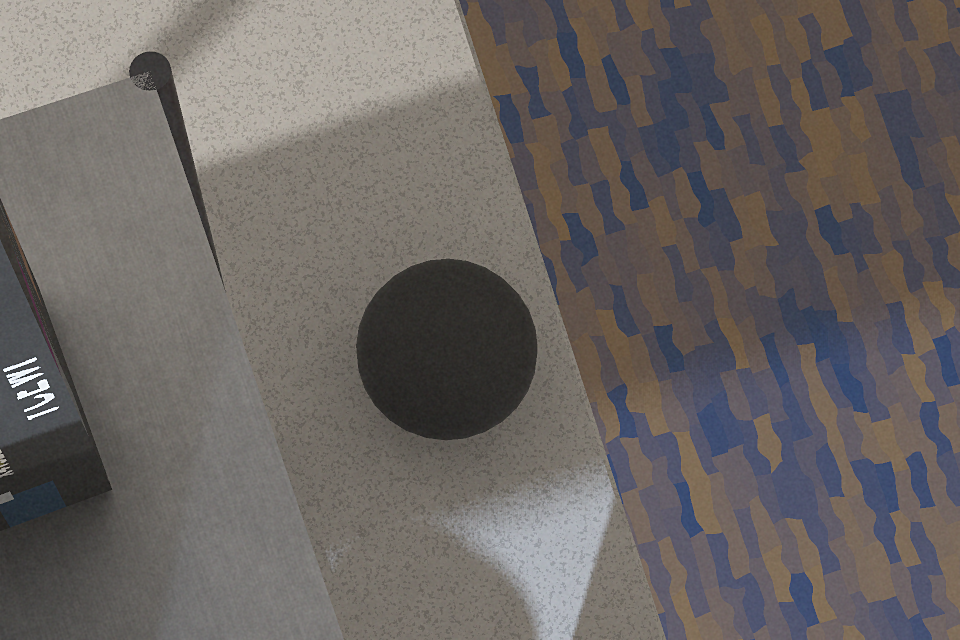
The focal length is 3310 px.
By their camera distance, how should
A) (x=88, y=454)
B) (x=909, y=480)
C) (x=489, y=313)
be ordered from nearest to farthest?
(x=88, y=454), (x=489, y=313), (x=909, y=480)

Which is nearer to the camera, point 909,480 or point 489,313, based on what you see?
point 489,313

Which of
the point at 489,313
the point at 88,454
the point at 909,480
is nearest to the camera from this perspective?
the point at 88,454

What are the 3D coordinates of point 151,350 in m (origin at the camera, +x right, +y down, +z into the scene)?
(-0.082, 0.008, 0.829)

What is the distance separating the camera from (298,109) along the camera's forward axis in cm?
127.9

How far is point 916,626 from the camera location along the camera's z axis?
2.11 meters

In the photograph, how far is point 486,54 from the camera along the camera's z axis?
2.21 metres

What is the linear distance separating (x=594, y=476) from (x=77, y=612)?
451 mm

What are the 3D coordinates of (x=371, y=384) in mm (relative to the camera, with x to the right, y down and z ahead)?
(-39, 23, 1203)

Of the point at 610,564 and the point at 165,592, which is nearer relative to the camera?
the point at 165,592

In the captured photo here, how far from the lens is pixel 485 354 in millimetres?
1187

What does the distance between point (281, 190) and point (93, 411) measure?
0.45 meters

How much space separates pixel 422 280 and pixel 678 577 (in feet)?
3.11

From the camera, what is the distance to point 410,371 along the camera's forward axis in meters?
1.19

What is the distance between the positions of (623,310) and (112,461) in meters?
1.36

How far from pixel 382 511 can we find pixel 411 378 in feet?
0.23

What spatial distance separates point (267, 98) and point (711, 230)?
931mm

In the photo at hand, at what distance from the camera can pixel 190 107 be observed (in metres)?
1.28

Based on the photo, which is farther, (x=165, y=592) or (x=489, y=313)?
(x=489, y=313)

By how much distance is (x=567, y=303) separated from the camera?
2.17m

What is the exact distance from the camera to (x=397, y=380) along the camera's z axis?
46.91 inches

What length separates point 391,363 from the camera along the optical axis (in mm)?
1191

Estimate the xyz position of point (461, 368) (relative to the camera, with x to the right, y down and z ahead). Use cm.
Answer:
(-0.7, 1.7, 118.5)
